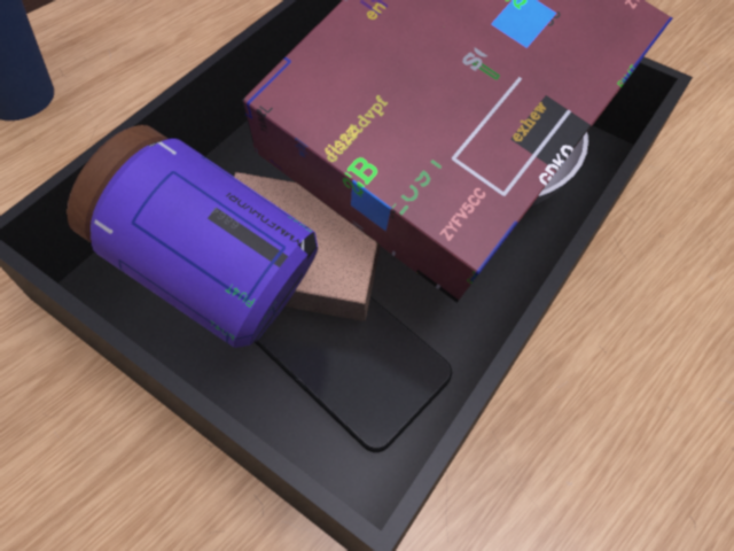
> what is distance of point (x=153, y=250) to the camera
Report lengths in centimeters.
30.3 centimeters.
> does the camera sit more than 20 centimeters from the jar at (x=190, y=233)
Yep.
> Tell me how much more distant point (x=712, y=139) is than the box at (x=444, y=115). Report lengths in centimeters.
17.1 centimeters.
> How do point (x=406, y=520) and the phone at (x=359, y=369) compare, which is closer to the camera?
Point (x=406, y=520).
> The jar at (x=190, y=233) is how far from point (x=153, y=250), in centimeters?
2.2 centimeters.
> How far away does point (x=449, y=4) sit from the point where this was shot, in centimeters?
37.2 centimeters.
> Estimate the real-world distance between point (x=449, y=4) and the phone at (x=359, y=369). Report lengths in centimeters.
23.4 centimeters.
